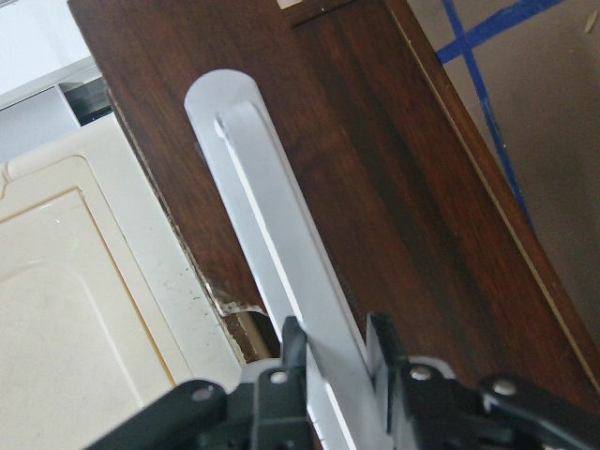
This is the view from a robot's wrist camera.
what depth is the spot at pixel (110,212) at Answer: 0.271m.
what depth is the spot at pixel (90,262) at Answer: 0.267m.
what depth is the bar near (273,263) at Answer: 0.147m.
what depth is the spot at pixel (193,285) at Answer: 0.270m.
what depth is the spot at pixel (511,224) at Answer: 0.284m.
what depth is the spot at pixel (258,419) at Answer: 0.086m.
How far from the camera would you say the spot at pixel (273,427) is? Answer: 0.083m.
